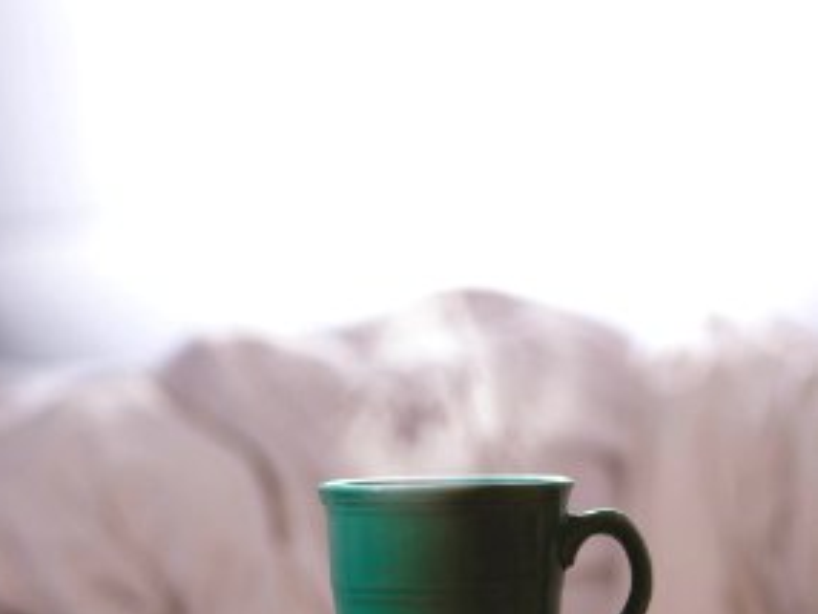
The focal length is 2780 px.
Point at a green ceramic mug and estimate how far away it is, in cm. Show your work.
Pixel: (463, 598)
Endpoints: (337, 612), (650, 578)
Span in pixels = √((650 - 337)² + (612 - 578)²) = 315 px
True span ≈ 11.6 cm
Depth = focal length · true span / span in pixels = 2780 · 11.6 / 315 = 102.4 cm
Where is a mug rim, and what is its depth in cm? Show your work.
Pixel: (434, 486)
Endpoints: (320, 492), (572, 483)
Span in pixels = √((572 - 320)² + (492 - 483)²) = 252 px
True span ≈ 9.3 cm
Depth = focal length · true span / span in pixels = 2780 · 9.3 / 252 = 102.6 cm
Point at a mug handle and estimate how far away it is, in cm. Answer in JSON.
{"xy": [632, 603], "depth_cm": 106.0}
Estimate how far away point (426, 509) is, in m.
1.018
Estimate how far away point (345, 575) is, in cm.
104.9
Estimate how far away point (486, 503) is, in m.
1.017
